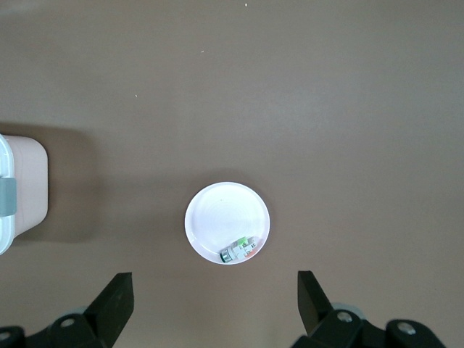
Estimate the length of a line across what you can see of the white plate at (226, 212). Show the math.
True span ≈ 18.4 cm
Edges: (185, 223), (269, 223)
Span in pixels = 269 - 185 = 84 px
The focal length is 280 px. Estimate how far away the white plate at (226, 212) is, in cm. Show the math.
Distance = focal length * true span / span in pixels = 280 * 18.4 / 84 = 61.3 cm
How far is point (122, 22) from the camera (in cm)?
57.8
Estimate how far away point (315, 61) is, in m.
0.58
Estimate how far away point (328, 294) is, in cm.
64.4
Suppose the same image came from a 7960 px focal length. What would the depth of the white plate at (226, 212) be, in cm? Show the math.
Distance = focal length * true span / span in pixels = 7960 * 18.4 / 84 = 1743.6 cm
